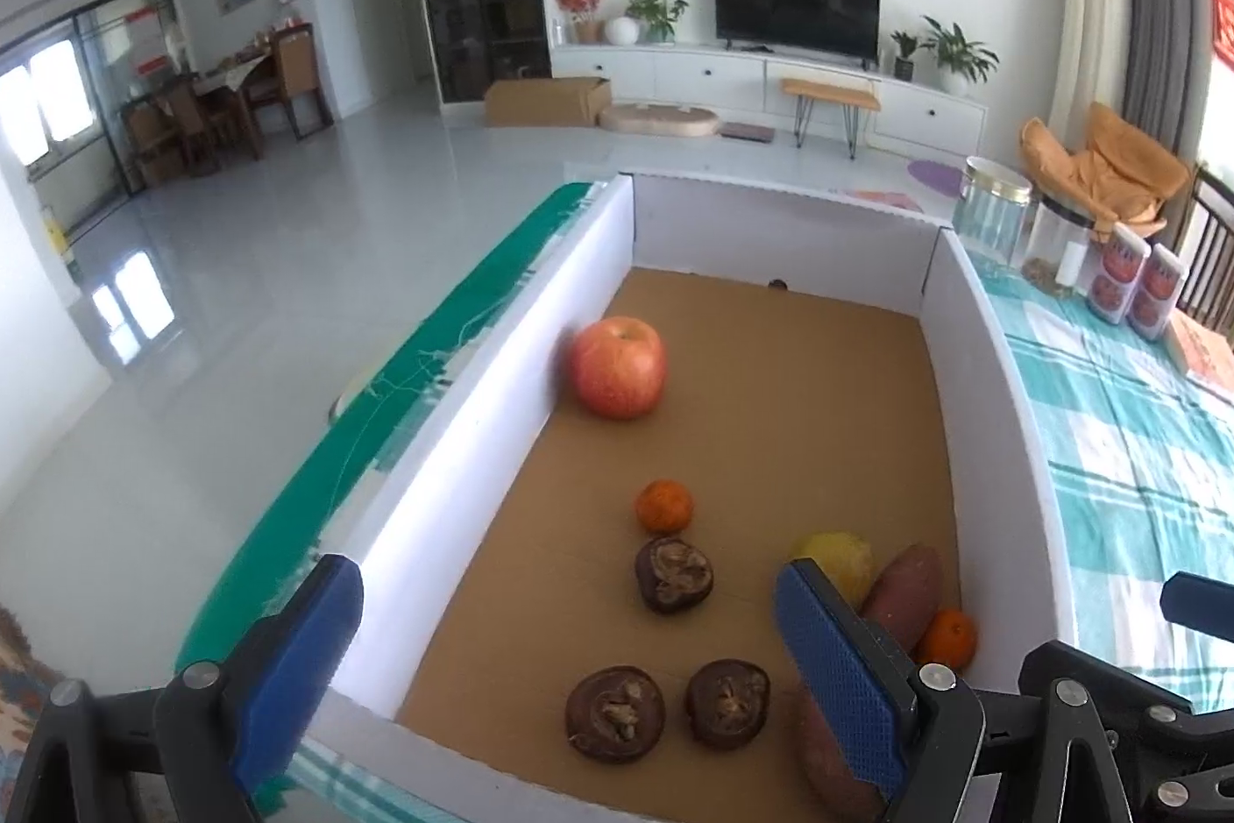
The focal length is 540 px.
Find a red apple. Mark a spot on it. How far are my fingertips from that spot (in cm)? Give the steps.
Where the fingertips would meet: pixel (563, 551), depth ≈ 13.1 cm
Red apple: pixel (617, 366), depth ≈ 33.6 cm
Forward = object depth - fingertip depth = 33.6 - 13.1 = 20.5 cm
Right of the fingertips ≈ 3.3 cm
Down from the fingertips ≈ -6.2 cm
Total distance = sqrt(forward^2 + right^2 + down^2) = sqrt(20.5^2 + 3.3^2 + (-6.2)^2) = 21.7 cm
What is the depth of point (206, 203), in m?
2.688
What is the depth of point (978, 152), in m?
1.917
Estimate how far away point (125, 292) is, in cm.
204.0
